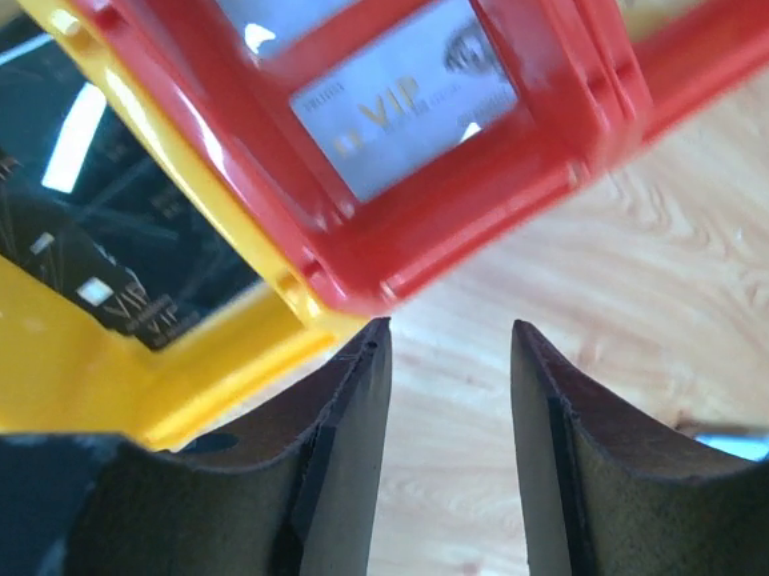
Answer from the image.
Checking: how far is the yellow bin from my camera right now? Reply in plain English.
The depth is 9.9 inches.
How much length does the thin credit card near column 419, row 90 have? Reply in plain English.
3.4 inches.
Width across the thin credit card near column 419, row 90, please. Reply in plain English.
About 2.2 inches, judging by the image.
